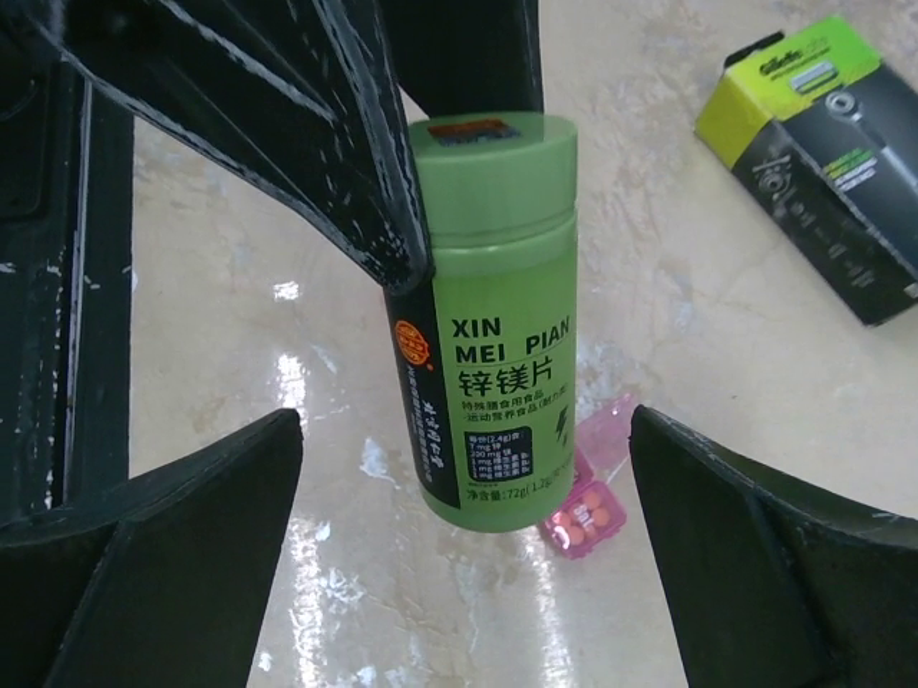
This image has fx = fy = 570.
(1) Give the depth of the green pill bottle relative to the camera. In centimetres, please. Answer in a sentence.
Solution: The camera is 12.6 cm from the green pill bottle.
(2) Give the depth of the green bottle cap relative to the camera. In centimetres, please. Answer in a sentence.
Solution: The camera is 11.0 cm from the green bottle cap.
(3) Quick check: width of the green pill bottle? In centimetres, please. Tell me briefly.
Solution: Probably around 4.4 cm.
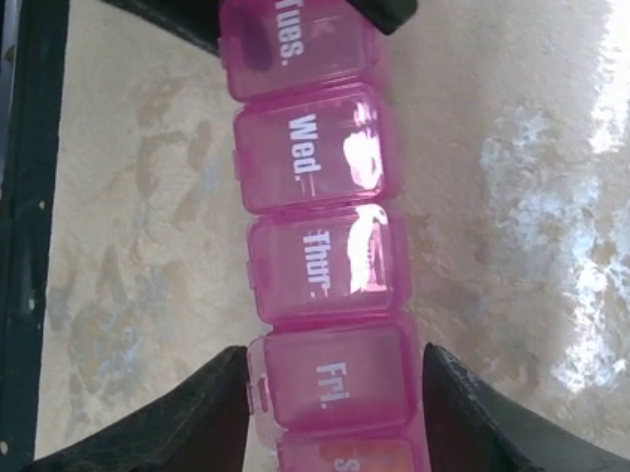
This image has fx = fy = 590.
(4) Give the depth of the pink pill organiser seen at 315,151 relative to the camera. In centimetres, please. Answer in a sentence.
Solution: The camera is 14.4 cm from the pink pill organiser seen at 315,151.
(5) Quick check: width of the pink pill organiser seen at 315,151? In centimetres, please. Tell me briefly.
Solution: Probably around 2.8 cm.
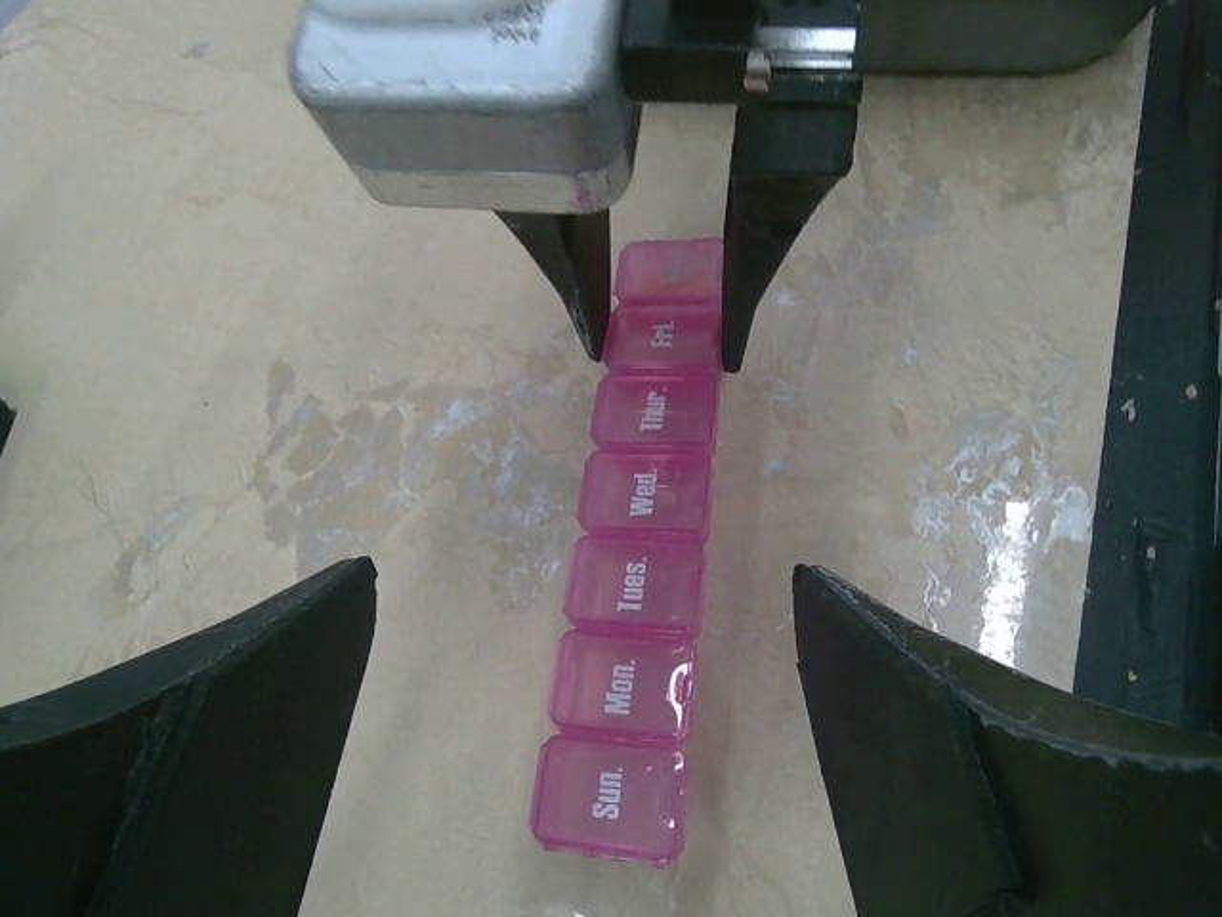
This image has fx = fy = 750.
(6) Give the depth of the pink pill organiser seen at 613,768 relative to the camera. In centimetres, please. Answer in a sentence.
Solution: The camera is 19.1 cm from the pink pill organiser seen at 613,768.
